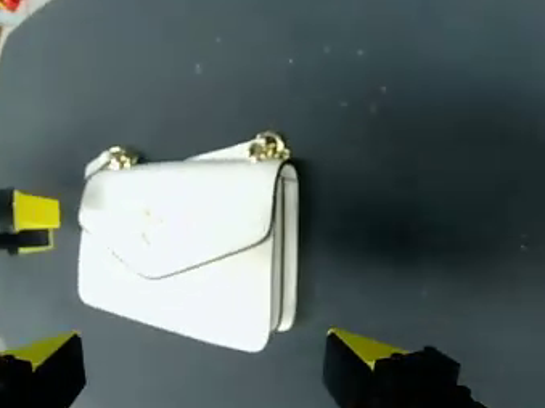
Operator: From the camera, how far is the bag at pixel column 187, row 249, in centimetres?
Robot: Roughly 24 cm.
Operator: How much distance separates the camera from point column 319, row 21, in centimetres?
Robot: Roughly 25 cm.
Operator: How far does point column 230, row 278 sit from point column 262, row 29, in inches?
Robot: Roughly 8 in.
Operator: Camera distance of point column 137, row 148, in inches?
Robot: Roughly 13 in.
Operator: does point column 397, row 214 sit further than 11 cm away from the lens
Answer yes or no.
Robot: Yes.
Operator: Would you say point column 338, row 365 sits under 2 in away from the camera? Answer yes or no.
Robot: No.
